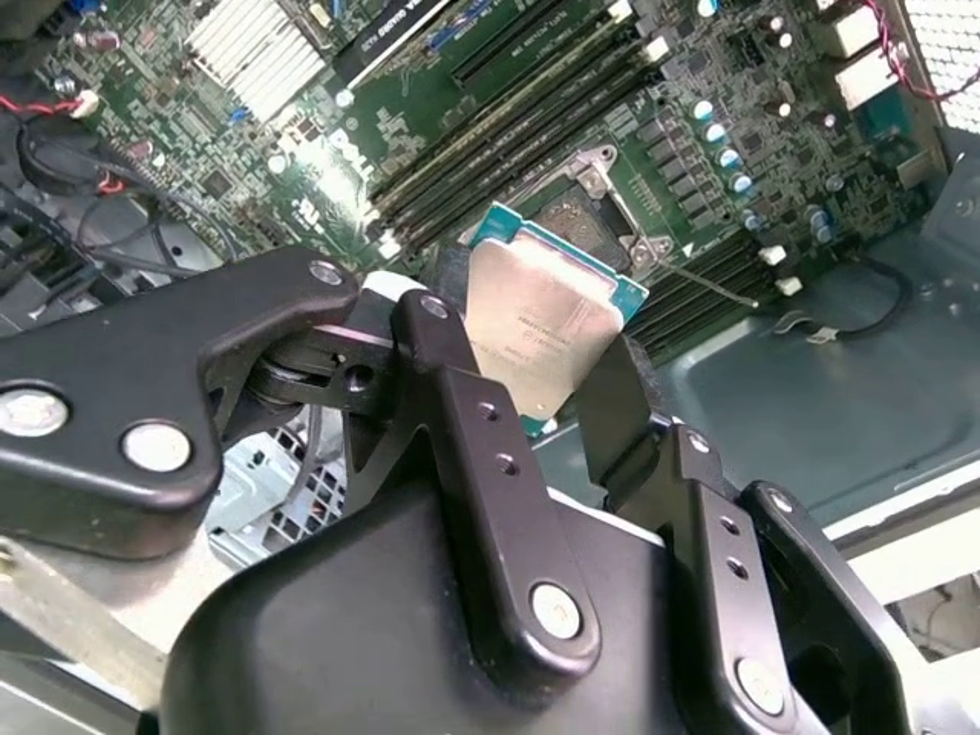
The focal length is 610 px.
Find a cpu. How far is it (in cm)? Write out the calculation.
Location: (544, 314)
Endpoints: (467, 266), (593, 364)
Size in the image = √((593 − 467)² + (364 − 266)²) = 160 px
True size ≈ 4.1 cm
Distance from the camera = focal length × true size / size in the image = 610 × 4.1 / 160 = 15.6 cm
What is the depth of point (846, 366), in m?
0.27
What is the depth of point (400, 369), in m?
0.10
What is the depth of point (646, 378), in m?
0.14
